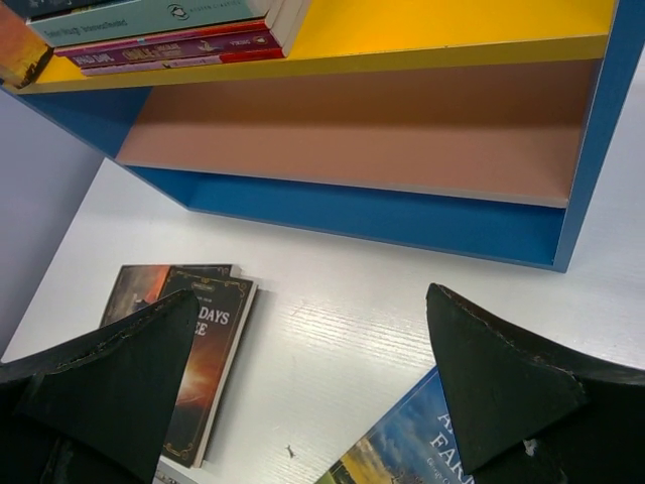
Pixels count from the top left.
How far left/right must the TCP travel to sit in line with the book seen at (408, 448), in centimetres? It's 8.0 cm to the right.
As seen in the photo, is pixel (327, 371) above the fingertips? No.
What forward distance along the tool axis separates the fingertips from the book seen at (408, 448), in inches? 0.2 in more.
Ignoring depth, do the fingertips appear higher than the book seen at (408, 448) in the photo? Yes.
